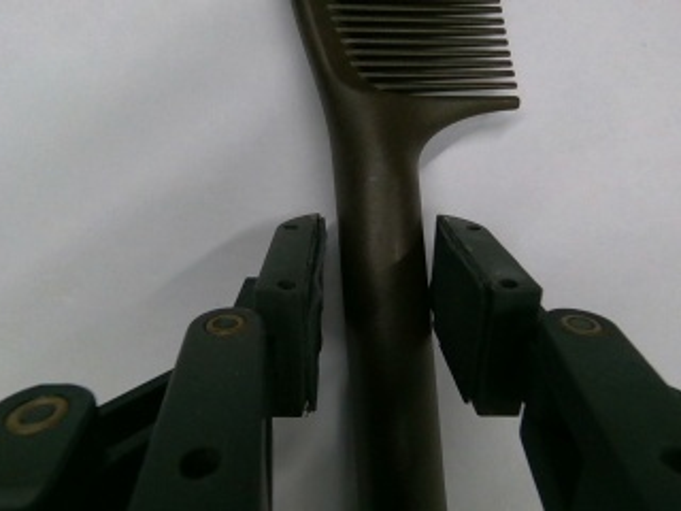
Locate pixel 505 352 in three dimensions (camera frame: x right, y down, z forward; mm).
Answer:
(26, 15, 72)

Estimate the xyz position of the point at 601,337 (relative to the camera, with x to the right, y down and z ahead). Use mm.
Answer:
(37, 12, 65)

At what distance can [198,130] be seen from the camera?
0.110 metres

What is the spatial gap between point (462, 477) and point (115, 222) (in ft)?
0.341

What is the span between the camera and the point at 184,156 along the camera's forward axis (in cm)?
11.0

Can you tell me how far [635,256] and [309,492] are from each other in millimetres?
101

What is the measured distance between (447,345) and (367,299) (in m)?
0.018

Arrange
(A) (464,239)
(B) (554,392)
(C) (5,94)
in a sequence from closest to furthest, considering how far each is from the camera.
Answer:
(B) (554,392) < (A) (464,239) < (C) (5,94)

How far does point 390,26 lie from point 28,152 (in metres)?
0.087

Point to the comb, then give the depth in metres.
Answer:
[381, 128], 0.093 metres

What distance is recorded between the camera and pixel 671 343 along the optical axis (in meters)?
0.117

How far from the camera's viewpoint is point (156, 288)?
109 millimetres

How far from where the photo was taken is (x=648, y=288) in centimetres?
11.7

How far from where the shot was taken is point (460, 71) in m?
0.100

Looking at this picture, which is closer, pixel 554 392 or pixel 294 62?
pixel 554 392

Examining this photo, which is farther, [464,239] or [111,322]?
[111,322]

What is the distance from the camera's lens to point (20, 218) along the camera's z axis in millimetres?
107

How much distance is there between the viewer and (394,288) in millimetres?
91
